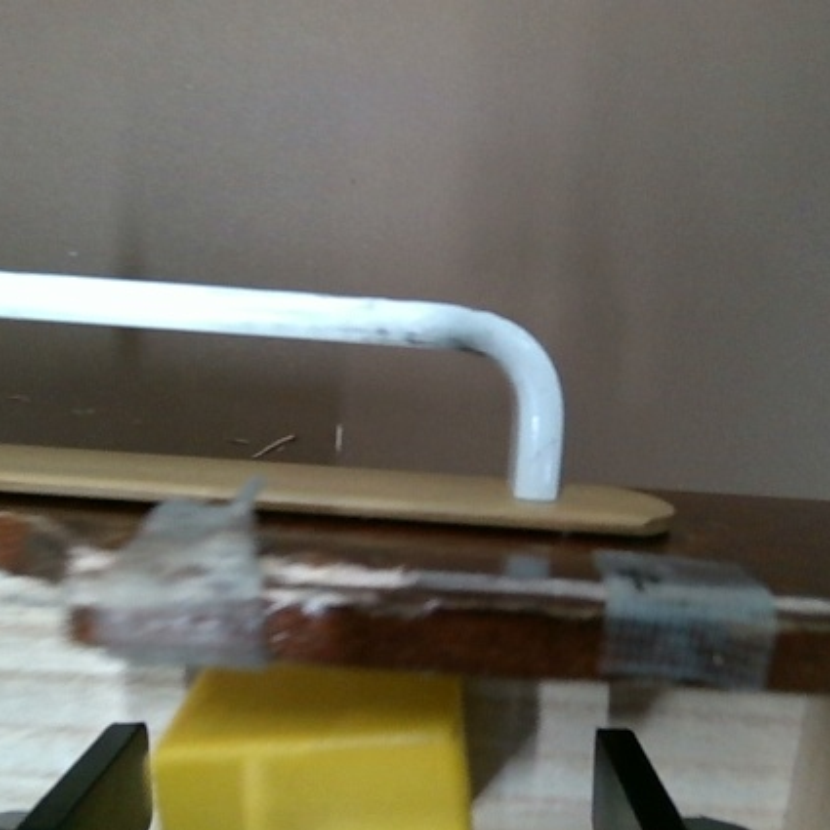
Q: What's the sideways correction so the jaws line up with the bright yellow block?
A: 8 millimetres left
